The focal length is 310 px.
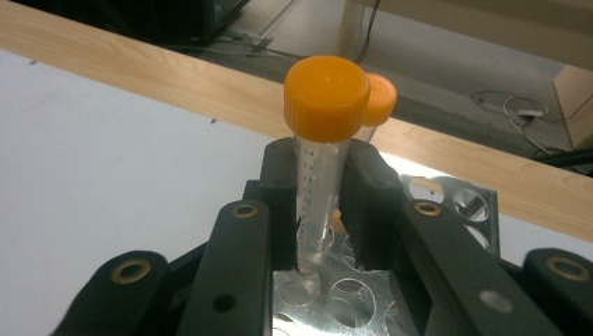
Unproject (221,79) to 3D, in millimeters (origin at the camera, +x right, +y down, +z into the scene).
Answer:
(-86, -102, 350)

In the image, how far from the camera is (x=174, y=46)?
4.631 feet

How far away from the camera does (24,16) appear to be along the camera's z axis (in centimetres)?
38.5

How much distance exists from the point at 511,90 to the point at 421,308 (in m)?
1.978

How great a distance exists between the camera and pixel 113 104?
0.279 m

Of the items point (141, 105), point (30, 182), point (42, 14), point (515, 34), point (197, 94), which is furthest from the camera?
point (515, 34)

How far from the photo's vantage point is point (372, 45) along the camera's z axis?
5.732 ft

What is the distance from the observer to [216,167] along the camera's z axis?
247 millimetres

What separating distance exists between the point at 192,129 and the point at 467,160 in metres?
0.273

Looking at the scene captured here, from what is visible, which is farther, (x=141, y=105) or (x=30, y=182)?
(x=141, y=105)

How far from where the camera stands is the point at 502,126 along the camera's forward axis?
4.687 ft

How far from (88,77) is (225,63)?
1.202 m

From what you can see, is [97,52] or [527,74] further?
[527,74]

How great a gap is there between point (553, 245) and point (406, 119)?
120.7 centimetres

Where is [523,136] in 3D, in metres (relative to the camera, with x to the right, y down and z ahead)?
(1.053, -0.146, 1.395)

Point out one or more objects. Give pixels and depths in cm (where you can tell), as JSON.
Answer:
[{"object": "orange cap", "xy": [326, 90], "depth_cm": 6.3}, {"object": "metal tube rack", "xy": [453, 200]}]

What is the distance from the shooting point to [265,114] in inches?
12.60

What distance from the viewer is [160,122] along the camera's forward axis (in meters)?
0.270
